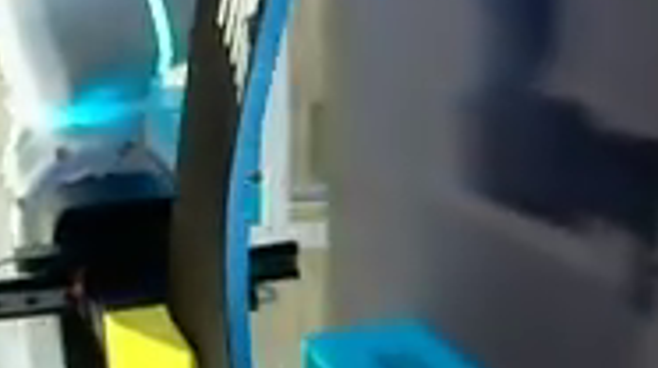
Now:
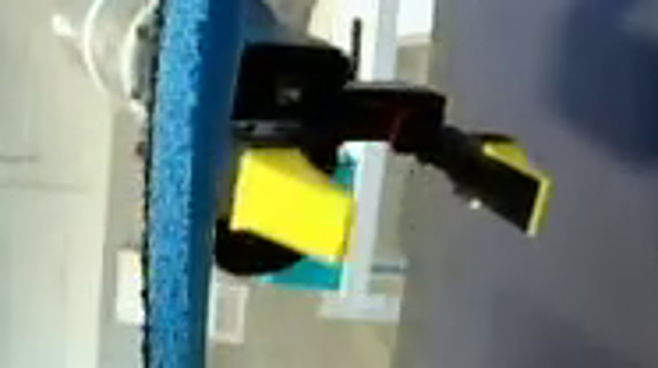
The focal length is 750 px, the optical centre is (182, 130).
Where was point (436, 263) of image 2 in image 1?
[355, 186]
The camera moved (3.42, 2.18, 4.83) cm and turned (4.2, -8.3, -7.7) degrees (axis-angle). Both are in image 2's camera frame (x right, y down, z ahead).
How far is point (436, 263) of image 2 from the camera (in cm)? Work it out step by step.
Same point in image 1: (355, 186)
Lens distortion: too large to triangulate
Depth ≈ 87.1 cm
